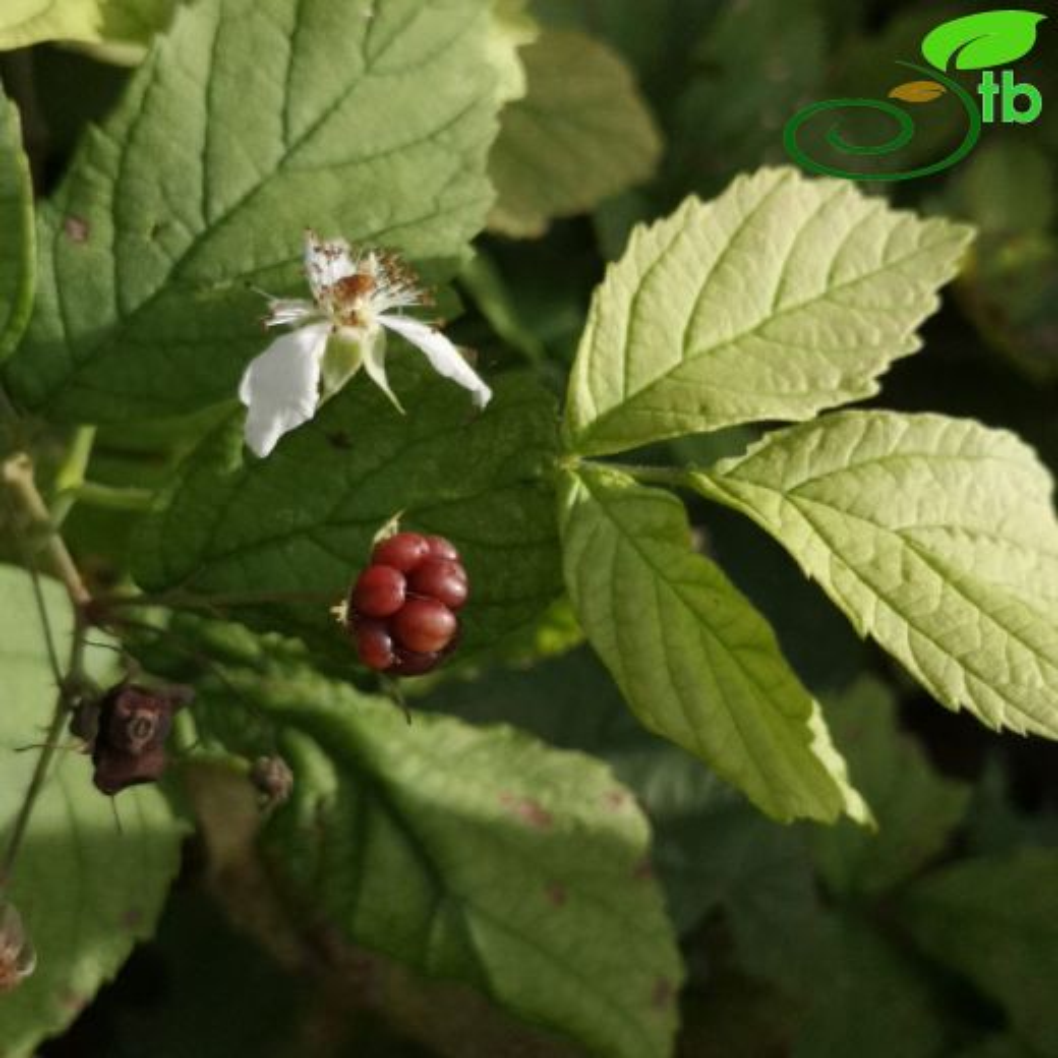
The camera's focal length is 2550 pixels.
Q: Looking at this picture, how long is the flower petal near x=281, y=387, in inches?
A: About 0.5 inches.
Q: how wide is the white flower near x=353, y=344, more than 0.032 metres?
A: No.
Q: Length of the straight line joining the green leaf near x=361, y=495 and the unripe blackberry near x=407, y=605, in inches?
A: Roughly 0.8 inches in a straight line.
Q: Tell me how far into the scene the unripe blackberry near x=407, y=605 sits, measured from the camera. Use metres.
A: It's roughly 0.221 metres from the lens.
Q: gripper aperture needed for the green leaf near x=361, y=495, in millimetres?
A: About 26 millimetres.
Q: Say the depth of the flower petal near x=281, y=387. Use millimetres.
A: Around 227 millimetres.
